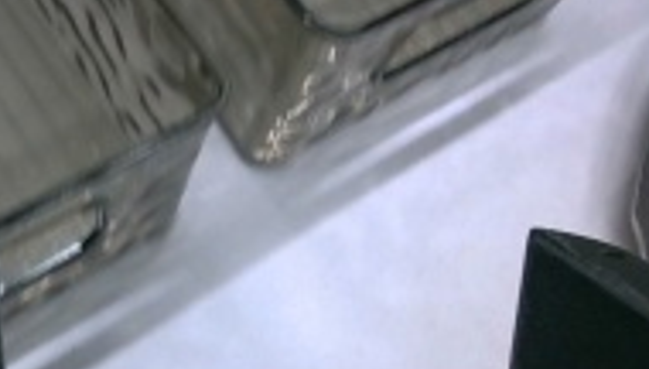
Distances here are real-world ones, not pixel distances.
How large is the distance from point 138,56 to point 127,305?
74 mm

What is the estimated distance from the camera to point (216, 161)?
0.247m

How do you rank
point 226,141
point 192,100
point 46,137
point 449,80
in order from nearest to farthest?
point 192,100 < point 46,137 < point 226,141 < point 449,80

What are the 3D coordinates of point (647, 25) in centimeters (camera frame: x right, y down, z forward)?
(13.0, -6.5, 33.3)

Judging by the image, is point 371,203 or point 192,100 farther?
point 371,203

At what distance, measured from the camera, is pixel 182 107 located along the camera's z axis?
0.191m

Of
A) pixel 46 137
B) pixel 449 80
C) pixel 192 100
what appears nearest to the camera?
pixel 192 100

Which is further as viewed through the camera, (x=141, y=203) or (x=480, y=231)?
(x=480, y=231)

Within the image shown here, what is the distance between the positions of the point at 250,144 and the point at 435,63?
71mm

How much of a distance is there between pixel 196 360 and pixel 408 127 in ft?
0.377

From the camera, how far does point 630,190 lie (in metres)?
0.293

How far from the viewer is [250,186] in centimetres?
24.6

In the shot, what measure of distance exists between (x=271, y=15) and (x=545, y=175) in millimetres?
136

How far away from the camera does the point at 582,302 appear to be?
0.091 meters

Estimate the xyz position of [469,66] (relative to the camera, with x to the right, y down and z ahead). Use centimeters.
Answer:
(5.3, -4.4, 29.6)

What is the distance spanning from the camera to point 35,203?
0.144 metres

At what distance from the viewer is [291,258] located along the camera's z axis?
240mm

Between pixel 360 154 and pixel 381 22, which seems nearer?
pixel 381 22

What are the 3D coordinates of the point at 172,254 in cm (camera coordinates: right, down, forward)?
(-4.8, 2.2, 22.8)

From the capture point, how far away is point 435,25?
0.807 feet

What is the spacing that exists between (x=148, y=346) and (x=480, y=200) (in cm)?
12.7

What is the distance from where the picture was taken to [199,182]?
242mm

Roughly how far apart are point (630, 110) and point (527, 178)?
59 millimetres
